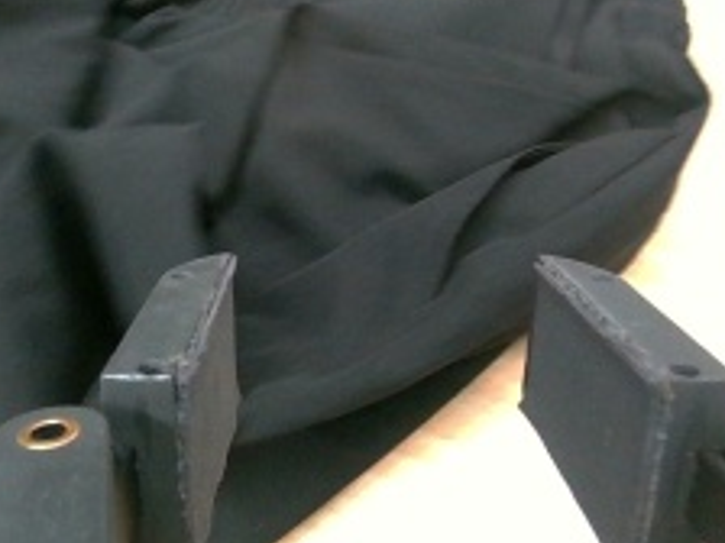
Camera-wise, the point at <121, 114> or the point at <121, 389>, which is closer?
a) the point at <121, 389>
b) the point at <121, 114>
a

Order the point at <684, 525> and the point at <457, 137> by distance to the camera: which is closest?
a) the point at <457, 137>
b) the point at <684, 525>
b

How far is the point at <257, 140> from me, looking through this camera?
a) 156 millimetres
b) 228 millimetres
b

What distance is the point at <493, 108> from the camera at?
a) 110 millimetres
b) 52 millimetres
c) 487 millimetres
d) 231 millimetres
d

